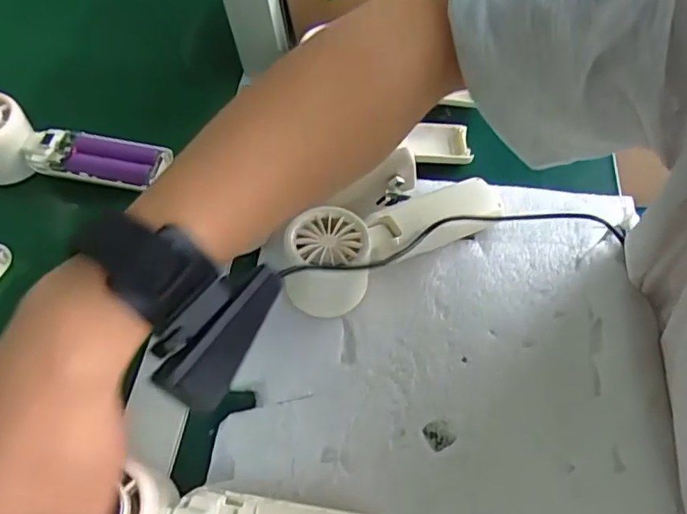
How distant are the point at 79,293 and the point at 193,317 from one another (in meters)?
0.050

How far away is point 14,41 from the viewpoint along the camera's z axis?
2.640 feet

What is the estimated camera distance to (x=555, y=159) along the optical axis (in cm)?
30.7

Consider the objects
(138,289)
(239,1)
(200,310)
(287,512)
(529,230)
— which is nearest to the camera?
(138,289)

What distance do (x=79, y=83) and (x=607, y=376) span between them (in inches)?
34.90

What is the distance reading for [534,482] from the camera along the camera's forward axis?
29.7 centimetres

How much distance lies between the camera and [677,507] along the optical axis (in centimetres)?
28.2

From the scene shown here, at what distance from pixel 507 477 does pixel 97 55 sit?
2.694 ft

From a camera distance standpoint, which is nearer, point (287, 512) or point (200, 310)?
point (200, 310)

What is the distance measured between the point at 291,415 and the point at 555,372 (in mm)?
171

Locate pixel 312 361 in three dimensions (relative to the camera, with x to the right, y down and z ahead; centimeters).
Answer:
(-2.0, 6.8, 34.5)

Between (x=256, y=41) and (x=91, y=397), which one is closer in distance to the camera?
(x=91, y=397)

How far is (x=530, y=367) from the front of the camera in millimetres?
332

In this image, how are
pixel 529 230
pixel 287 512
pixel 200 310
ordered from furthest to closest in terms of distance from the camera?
pixel 529 230 > pixel 287 512 > pixel 200 310

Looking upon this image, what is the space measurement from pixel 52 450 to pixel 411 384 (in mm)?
202

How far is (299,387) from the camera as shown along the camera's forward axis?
0.336 m

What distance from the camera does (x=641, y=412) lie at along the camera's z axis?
12.09 inches

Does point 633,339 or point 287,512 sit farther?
point 633,339

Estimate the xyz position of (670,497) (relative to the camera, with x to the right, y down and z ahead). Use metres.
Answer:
(0.186, 0.137, 0.284)

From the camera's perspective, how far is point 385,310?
358 mm

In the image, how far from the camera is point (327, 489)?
30.9 centimetres

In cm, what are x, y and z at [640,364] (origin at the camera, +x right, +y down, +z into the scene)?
(19.2, 6.9, 32.1)

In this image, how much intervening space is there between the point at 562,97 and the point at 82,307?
22.3cm
